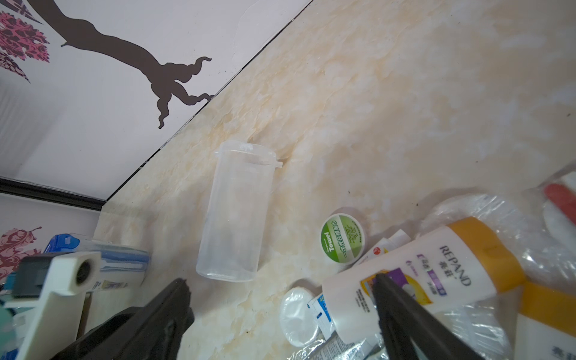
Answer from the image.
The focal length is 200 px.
Operator: Along the direction of approach, how far does the yellow cap located at (487, 252) lie ahead of the tips? Reply in plain English.
Robot: Around 35 millimetres to go.
Operator: The yellow cap located at (487, 252), left of the hand or right of it? Reply in plain English.
Robot: right
